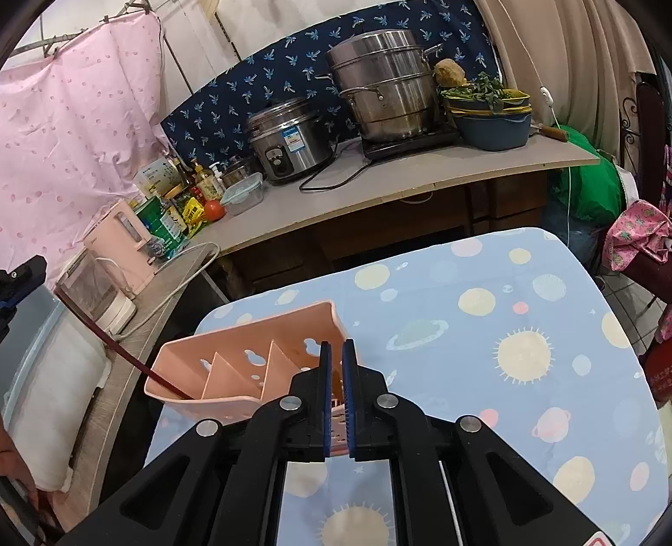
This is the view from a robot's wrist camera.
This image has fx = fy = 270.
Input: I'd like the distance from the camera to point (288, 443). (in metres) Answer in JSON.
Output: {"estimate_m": 0.063}
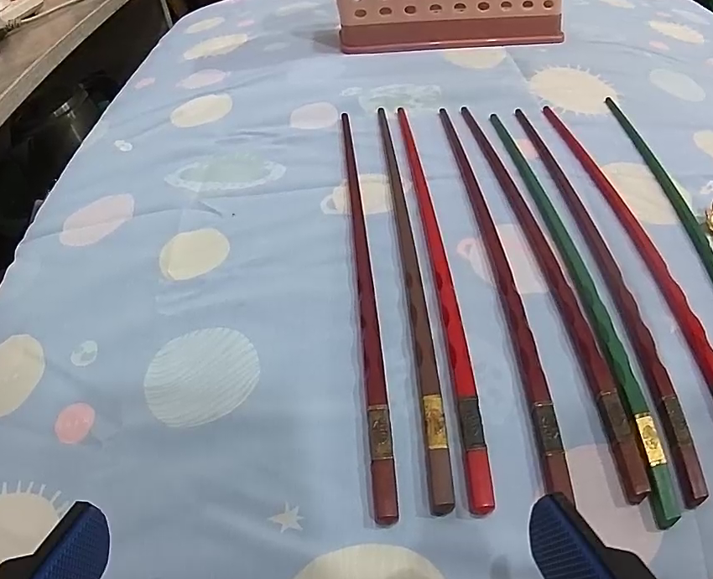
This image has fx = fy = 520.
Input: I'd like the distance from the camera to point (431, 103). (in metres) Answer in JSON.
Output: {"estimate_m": 0.309}
